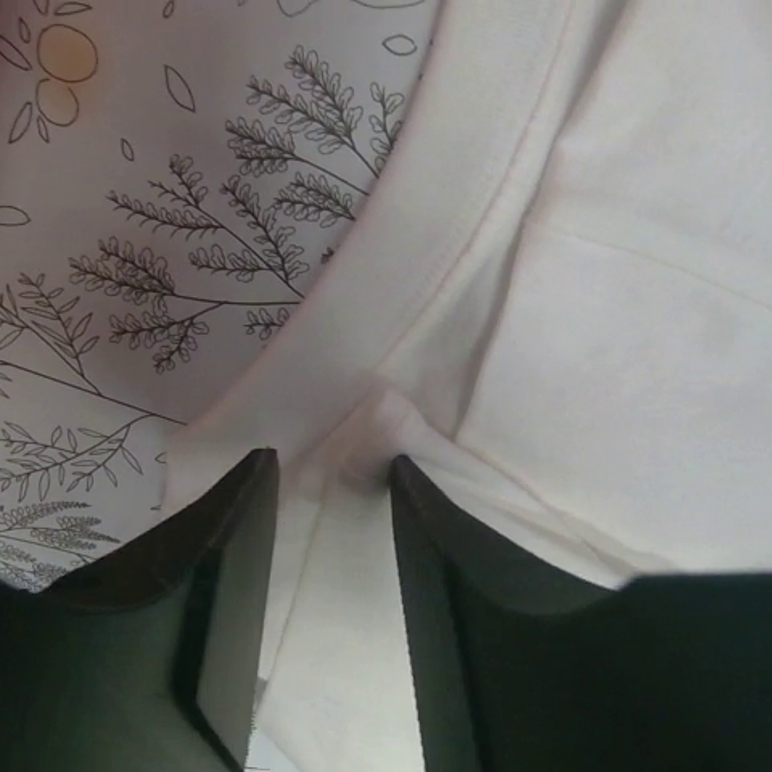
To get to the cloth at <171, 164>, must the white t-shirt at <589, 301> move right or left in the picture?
left
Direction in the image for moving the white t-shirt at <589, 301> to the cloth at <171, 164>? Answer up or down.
up
